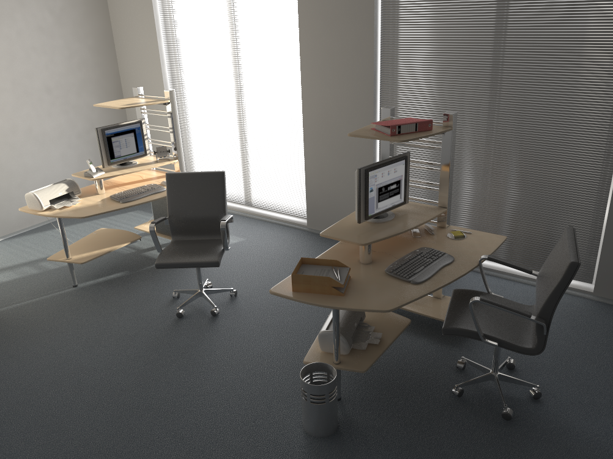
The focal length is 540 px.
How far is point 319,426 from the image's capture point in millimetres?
3072

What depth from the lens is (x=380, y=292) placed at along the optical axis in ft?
10.3

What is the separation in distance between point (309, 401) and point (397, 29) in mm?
3186

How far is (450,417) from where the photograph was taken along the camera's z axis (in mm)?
3210

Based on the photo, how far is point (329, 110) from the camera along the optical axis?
520 cm

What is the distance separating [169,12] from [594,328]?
535cm

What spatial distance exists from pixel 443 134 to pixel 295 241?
7.59 feet

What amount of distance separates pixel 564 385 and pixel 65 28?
6061 millimetres

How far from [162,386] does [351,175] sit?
272cm

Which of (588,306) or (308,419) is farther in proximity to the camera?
(588,306)

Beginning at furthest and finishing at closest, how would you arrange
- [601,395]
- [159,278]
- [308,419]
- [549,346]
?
1. [159,278]
2. [549,346]
3. [601,395]
4. [308,419]

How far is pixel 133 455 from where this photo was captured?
303cm

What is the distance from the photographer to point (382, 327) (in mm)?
3600

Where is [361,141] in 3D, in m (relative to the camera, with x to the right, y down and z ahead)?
(0.52, -0.83, 5.11)

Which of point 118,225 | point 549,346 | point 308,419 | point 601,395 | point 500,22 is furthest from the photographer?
point 118,225

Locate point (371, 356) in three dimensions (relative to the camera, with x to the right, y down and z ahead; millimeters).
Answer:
(398, 778, 3319)

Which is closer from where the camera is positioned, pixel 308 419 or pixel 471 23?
pixel 308 419

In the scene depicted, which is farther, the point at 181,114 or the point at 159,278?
the point at 181,114

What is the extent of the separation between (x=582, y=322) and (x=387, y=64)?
8.64 ft

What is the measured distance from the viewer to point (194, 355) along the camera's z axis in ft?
12.7

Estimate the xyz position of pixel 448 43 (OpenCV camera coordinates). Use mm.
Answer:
(1149, -1514, 4400)

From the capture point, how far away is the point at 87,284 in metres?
4.93

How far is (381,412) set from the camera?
3.27 m
